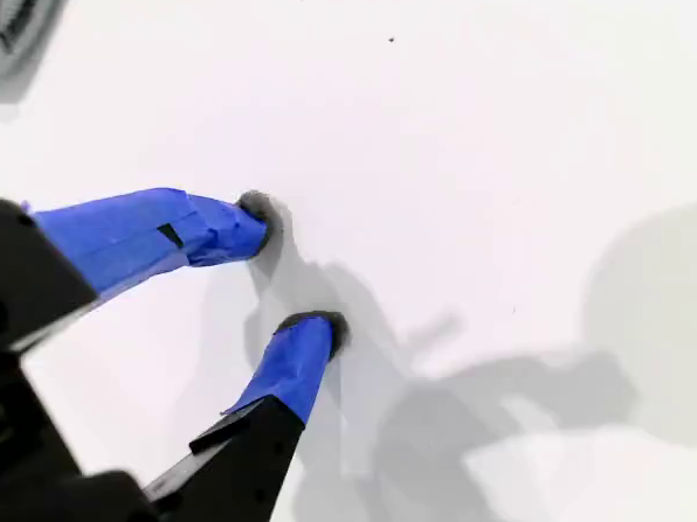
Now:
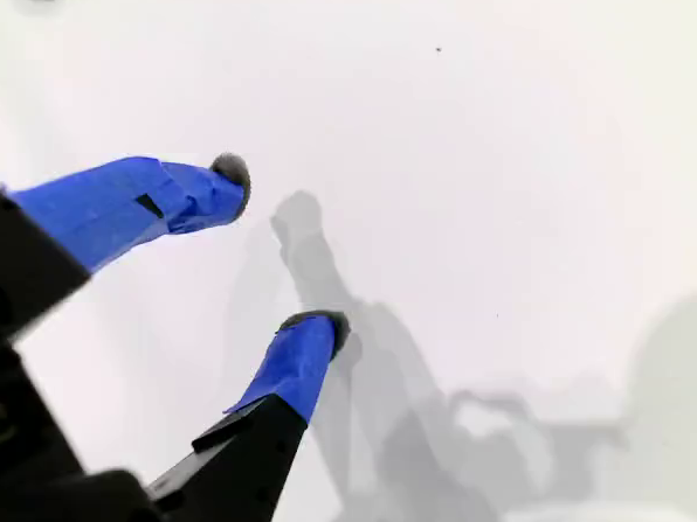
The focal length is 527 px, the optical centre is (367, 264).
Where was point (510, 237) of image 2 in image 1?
[511, 212]
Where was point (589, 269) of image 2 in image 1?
[603, 227]
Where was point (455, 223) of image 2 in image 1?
[448, 209]
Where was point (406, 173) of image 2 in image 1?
[383, 167]
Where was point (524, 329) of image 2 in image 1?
[545, 305]
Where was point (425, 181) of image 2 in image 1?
[405, 171]
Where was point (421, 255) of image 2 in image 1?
[417, 250]
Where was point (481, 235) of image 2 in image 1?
[478, 216]
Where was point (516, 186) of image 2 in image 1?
[506, 157]
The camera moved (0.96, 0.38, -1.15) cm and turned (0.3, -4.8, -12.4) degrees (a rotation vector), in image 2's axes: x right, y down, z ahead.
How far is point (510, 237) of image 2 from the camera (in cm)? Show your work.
Match in image 1: (511, 212)
Lens distortion: small
With the camera's turn undone = (511, 212) rotated by (-0.3, 4.8, 12.4) degrees = (567, 251)
Disparity in x = 567 - 510 = 57 px
Pixels from centre = 567 - 367 = 200 px
Depth = (focal length * move right - pixels from centre * move ahead) / disparity = (527 * 0.96 - 200 * (-1.15)) / 57 = (505.92 - (-230)) / 57 = 735.92 / 57 = 12.9 cm
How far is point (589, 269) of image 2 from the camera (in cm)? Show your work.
Match in image 1: (603, 227)
Lens distortion: small
With the camera's turn undone = (603, 227) rotated by (-0.3, 4.8, 12.4) degrees = (660, 287)
Disparity in x = 660 - 589 = 71 px
Pixels from centre = 660 - 367 = 293 px
Depth = (focal length * move right - pixels from centre * move ahead) / disparity = (527 * 0.96 - 293 * (-1.15)) / 71 = (505.92 - (-336.95)) / 71 = 842.87 / 71 = 11.9 cm
